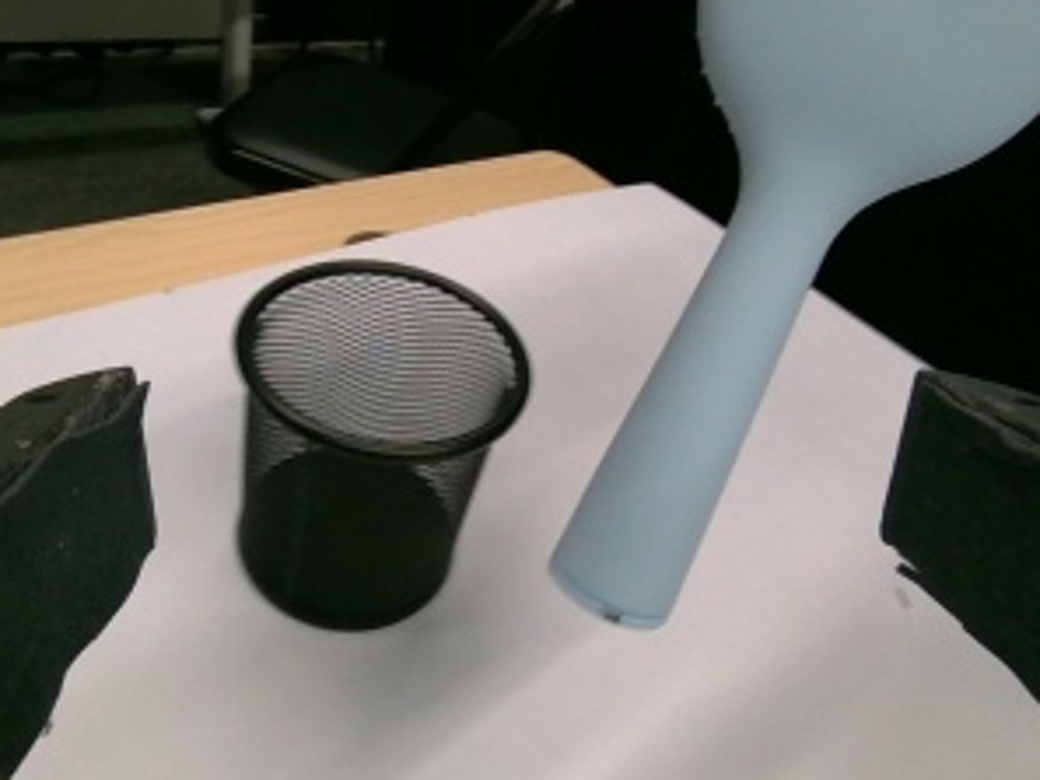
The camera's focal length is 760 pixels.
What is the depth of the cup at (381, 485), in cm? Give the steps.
Actual size: about 12.6 cm
Opposite edges: (381, 264), (381, 624)
Apparent size = 624 - 264 = 360 px
Distance from the camera = focal length * actual size / apparent size = 760 * 12.6 / 360 = 26.6 cm
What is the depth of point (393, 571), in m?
0.25
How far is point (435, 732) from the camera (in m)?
0.25
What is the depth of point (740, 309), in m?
0.15
